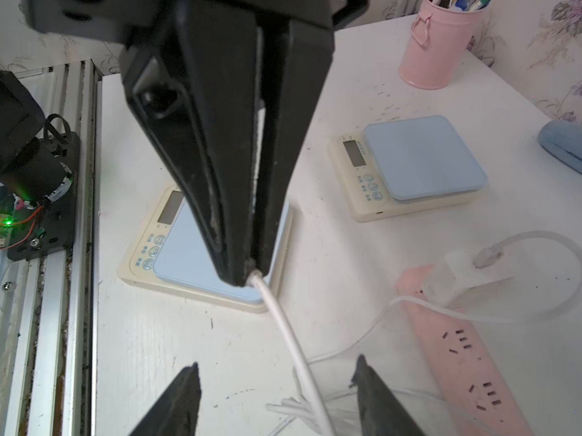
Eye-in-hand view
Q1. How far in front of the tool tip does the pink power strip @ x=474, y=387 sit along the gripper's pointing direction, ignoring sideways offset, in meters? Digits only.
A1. 0.094

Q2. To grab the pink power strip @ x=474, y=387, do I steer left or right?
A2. right

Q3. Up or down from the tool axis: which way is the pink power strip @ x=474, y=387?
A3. down

